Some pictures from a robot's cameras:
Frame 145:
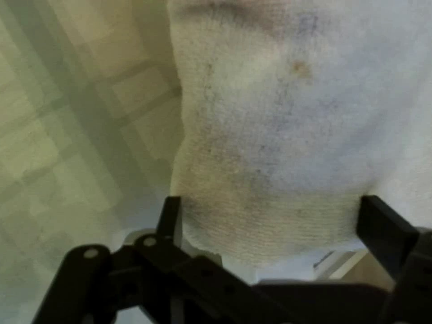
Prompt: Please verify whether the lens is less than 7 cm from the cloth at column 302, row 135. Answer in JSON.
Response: {"answer": false}

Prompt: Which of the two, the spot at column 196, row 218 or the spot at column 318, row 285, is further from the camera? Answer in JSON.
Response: {"answer": "spot at column 196, row 218"}

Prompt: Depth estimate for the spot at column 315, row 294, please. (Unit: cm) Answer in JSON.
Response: {"answer_cm": 9.1}

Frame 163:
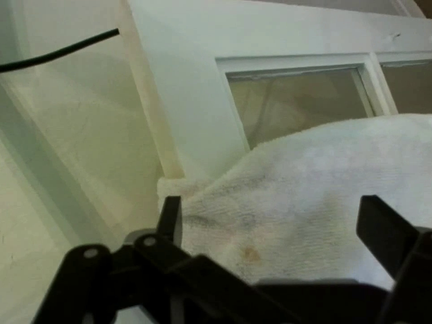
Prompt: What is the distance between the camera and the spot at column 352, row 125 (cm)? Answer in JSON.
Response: {"answer_cm": 20.4}

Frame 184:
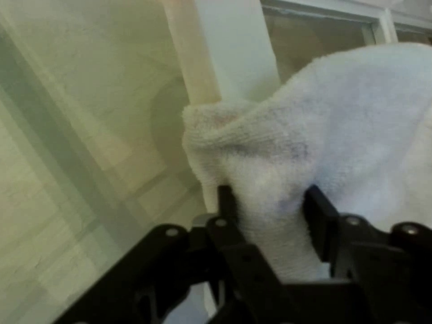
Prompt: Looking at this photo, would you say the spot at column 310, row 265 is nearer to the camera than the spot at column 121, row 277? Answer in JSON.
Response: {"answer": false}

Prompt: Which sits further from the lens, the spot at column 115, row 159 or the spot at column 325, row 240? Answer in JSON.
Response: {"answer": "spot at column 115, row 159"}

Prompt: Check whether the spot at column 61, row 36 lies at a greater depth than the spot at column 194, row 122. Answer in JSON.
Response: {"answer": true}

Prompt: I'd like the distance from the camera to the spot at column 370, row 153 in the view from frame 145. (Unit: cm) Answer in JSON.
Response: {"answer_cm": 15.6}

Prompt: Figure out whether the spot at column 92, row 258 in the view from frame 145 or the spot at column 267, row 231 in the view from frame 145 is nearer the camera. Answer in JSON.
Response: {"answer": "spot at column 92, row 258 in the view from frame 145"}

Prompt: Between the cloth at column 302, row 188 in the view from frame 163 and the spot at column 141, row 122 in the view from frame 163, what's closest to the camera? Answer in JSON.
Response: {"answer": "cloth at column 302, row 188 in the view from frame 163"}

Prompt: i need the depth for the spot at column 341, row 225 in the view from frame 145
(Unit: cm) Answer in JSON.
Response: {"answer_cm": 15.9}

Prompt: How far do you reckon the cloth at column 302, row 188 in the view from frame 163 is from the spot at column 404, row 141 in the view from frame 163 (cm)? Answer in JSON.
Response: {"answer_cm": 9.4}

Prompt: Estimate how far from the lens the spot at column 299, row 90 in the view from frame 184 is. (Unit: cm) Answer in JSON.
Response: {"answer_cm": 14.9}

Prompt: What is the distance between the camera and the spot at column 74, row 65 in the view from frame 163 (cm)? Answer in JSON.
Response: {"answer_cm": 32.5}

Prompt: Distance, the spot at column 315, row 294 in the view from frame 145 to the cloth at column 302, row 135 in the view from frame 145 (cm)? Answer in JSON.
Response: {"answer_cm": 6.6}

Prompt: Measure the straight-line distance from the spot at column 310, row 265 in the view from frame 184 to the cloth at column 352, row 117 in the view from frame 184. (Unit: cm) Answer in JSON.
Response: {"answer_cm": 7.5}

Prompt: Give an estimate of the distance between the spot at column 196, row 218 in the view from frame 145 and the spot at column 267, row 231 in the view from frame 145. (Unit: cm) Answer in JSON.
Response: {"answer_cm": 3.2}

